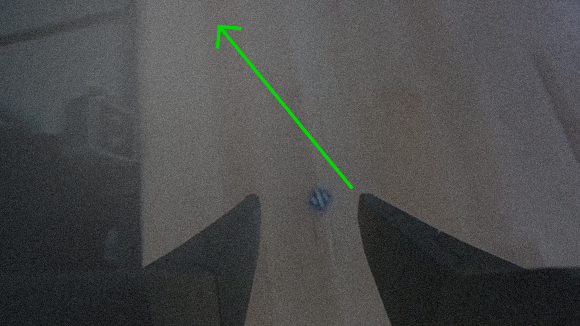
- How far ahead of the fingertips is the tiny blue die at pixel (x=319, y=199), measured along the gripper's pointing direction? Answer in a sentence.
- The axial distance from the jaws to the tiny blue die at pixel (x=319, y=199) is 3 in.
